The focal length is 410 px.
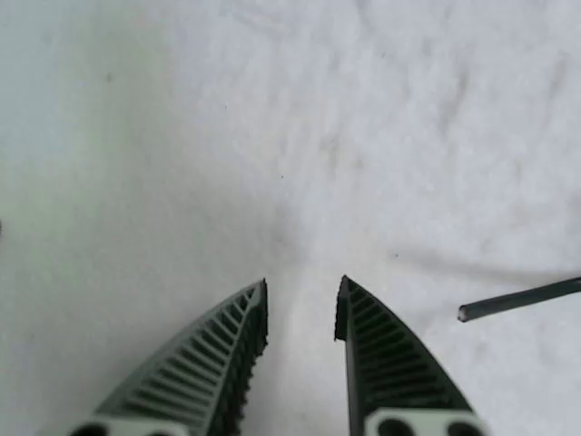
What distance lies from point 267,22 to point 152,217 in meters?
0.08

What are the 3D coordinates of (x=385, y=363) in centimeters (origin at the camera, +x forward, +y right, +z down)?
(8.9, 2.2, 3.2)

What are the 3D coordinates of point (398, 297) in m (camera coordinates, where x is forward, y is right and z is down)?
(0.143, 0.040, 0.029)

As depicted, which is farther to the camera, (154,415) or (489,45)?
(489,45)

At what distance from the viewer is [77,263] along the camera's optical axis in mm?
163

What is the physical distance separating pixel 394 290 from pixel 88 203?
0.390ft

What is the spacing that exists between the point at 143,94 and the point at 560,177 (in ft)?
0.48

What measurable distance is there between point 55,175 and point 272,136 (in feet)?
0.29

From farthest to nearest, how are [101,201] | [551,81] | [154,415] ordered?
[101,201]
[551,81]
[154,415]

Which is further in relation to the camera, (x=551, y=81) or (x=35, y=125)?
(x=35, y=125)

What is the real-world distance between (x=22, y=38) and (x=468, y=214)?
17.9cm

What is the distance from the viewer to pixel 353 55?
142 millimetres

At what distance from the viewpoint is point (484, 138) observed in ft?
0.45

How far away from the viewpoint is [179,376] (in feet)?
0.29

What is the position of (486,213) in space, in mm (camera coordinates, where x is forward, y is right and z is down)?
(137, 68, 0)

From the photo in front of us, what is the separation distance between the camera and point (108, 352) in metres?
0.16

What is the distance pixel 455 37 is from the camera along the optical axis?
136 mm

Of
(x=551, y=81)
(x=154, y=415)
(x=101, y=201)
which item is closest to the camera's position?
(x=154, y=415)

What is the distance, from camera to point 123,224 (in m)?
0.16

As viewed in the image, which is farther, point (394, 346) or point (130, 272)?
point (130, 272)

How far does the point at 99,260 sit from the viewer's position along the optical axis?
0.16 m

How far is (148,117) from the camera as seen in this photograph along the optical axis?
0.15 m

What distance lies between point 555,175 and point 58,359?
7.65 inches
